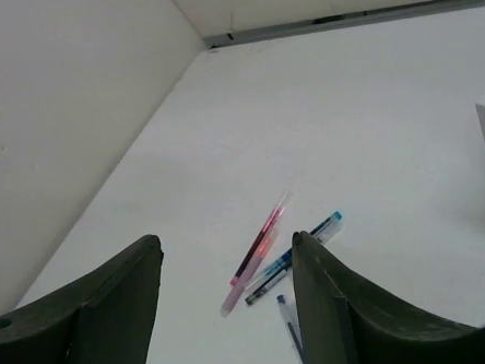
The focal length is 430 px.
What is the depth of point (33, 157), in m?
0.767
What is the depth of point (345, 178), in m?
0.529
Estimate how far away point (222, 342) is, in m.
0.481
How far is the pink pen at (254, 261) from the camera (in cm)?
51.3
